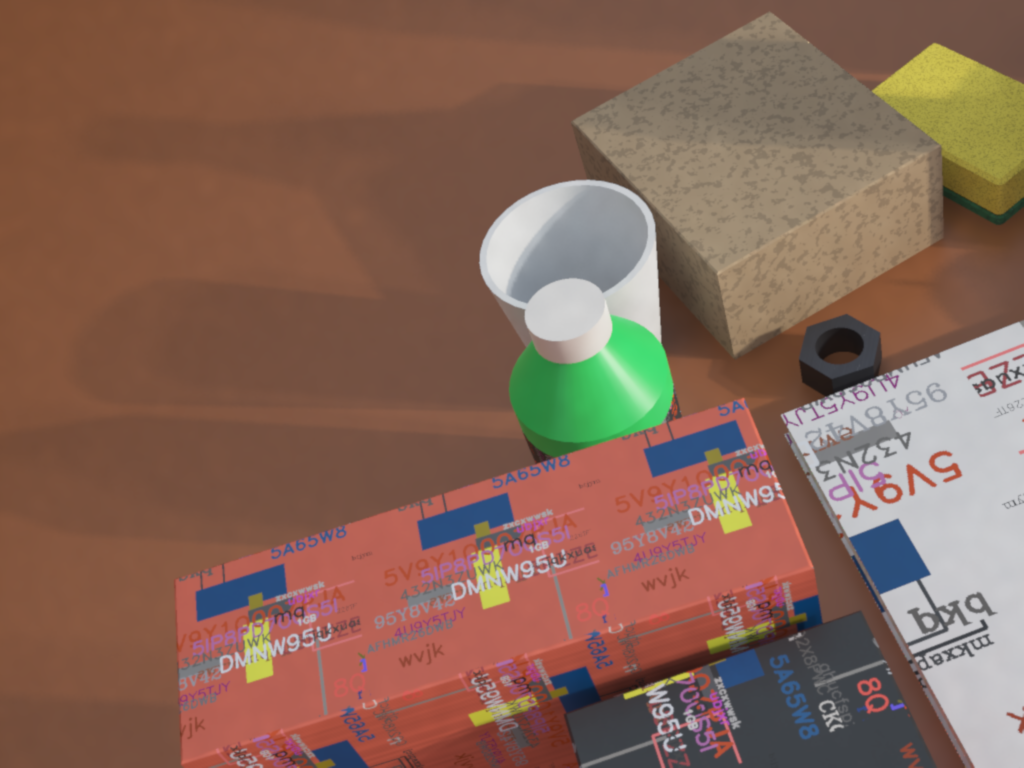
The true width of the nut is 36 mm.
The vector from the sponge located at (966,127) to the nut located at (836,341) has a length of 126 mm.
